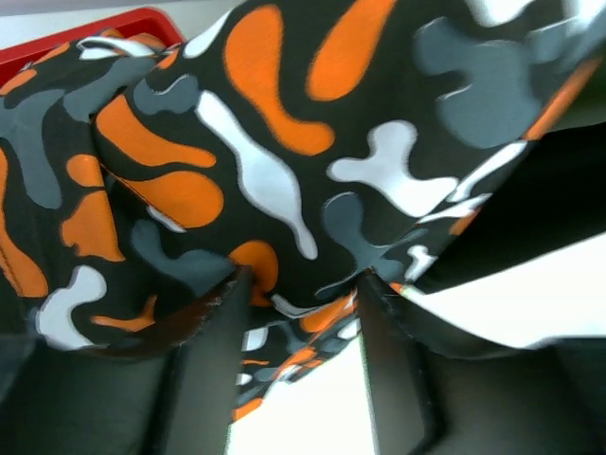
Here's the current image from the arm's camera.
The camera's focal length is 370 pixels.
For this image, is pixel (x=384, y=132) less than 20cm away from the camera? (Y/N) Y
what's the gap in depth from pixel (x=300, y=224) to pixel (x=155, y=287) 2.2cm
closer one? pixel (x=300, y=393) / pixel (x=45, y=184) pixel (x=45, y=184)
